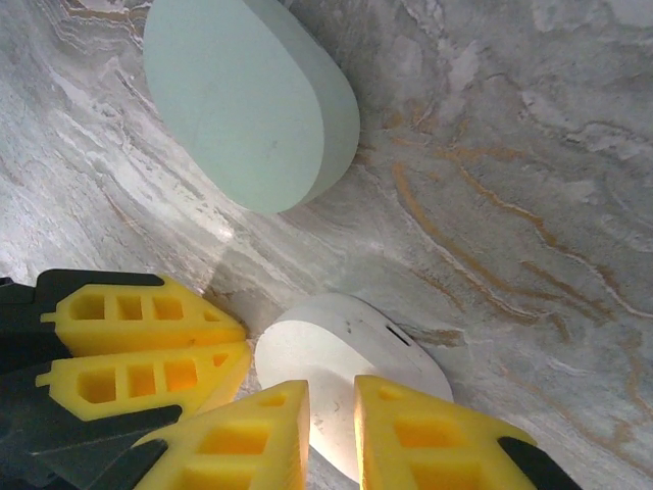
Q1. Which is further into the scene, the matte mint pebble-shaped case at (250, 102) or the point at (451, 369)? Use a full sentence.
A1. Between the matte mint pebble-shaped case at (250, 102) and the point at (451, 369), the object deeper in the scene is the point at (451, 369).

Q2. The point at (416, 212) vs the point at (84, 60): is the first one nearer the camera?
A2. yes

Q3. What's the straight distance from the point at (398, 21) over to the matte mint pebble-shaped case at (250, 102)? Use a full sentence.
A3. Going straight from the point at (398, 21) to the matte mint pebble-shaped case at (250, 102) covers 3.9 cm.

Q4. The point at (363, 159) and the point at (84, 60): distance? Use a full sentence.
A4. The 3D distance between the point at (363, 159) and the point at (84, 60) comes to 12.1 cm.

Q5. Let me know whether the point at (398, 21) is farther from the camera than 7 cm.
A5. yes

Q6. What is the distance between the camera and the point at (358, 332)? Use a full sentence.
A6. From the viewpoint of this photo, the point at (358, 332) is 10.4 cm away.

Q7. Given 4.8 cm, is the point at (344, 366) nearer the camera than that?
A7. no

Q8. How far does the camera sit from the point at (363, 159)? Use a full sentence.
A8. The point at (363, 159) has a depth from the camera of 10.7 cm.

